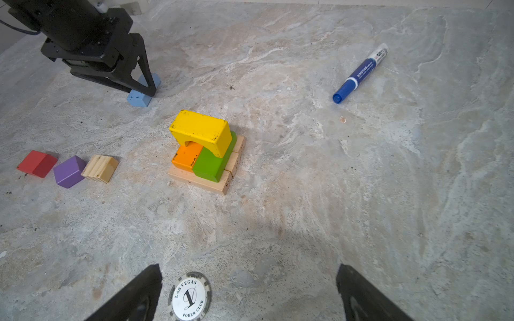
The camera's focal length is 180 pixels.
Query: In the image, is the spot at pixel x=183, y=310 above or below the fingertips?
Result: In the image, the spot at pixel x=183, y=310 is below the fingertips.
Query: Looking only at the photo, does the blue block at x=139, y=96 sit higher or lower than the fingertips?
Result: In the photo, the blue block at x=139, y=96 appears higher than the fingertips.
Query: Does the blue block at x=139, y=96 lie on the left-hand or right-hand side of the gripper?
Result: From the hand's current position, the blue block at x=139, y=96 is to the left.
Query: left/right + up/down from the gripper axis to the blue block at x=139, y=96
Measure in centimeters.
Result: The in-plane displacement from the gripper axis to the blue block at x=139, y=96 amounts to 16.9 cm to the left and 6.0 cm up.
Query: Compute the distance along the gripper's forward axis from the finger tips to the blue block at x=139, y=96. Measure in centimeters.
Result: Along the tool axis, the blue block at x=139, y=96 sits beyond the tool tip by 24.9 cm.
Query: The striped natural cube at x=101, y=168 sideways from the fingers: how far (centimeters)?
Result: Measured left/right from the fingertips, the striped natural cube at x=101, y=168 sits 18.6 cm to the left.
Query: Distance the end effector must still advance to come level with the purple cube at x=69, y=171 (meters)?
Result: Projected onto the approach axis, the distance from the fingertips to the purple cube at x=69, y=171 comes to 0.152 m.
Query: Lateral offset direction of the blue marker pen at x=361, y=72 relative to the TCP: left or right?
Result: Aligning the TCP with the blue marker pen at x=361, y=72 requires a shift to the right.
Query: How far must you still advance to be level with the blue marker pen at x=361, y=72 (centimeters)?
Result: The fingertips would come level with the blue marker pen at x=361, y=72 after a forward move of 22.7 cm.
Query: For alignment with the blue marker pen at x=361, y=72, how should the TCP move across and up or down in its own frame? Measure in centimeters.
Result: The in-plane displacement from the gripper axis to the blue marker pen at x=361, y=72 amounts to 16.7 cm to the right and 9.1 cm up.
